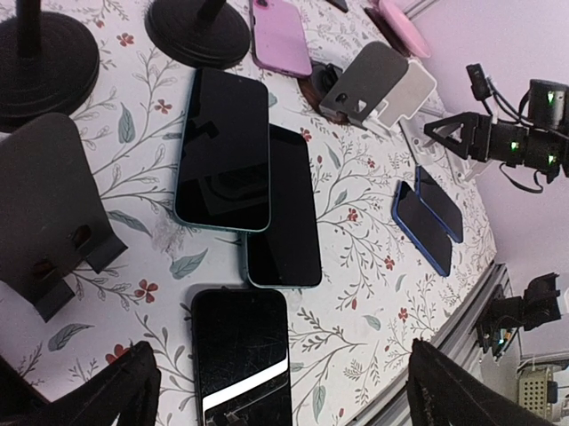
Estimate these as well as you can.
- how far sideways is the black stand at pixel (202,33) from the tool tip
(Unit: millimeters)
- Left: 75mm.
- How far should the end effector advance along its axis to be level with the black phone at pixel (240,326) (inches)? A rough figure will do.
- 3in.
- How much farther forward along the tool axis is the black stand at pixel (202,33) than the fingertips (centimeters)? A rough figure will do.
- 23cm.
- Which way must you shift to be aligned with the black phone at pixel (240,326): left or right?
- Left.
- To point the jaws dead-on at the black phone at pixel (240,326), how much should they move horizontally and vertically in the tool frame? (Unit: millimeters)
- Left: 29mm, down: 67mm.
